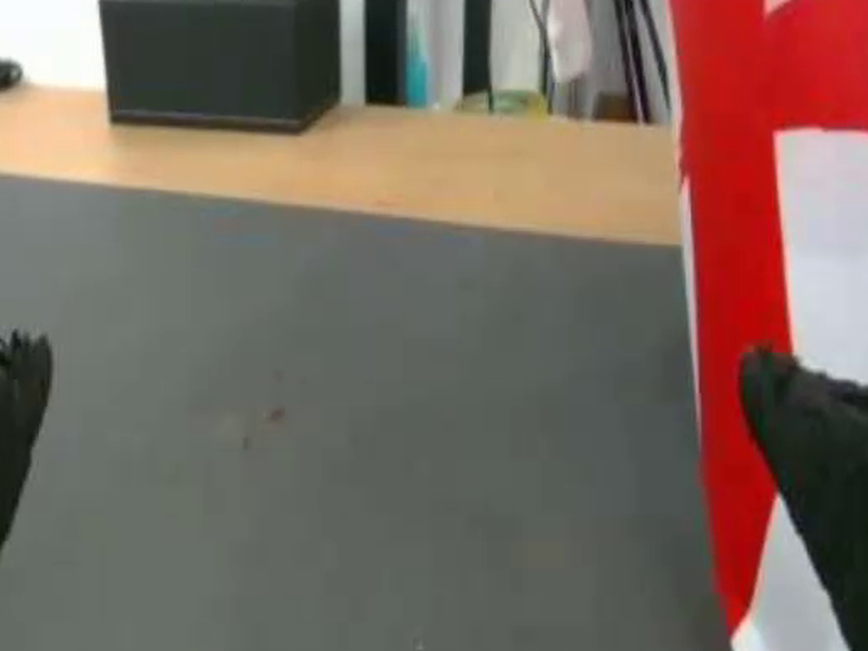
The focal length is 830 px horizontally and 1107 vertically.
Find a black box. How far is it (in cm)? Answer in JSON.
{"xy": [201, 48], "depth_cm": 75.8}
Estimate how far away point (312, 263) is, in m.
0.52
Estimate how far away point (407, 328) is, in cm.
44.9
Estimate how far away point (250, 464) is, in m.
0.36
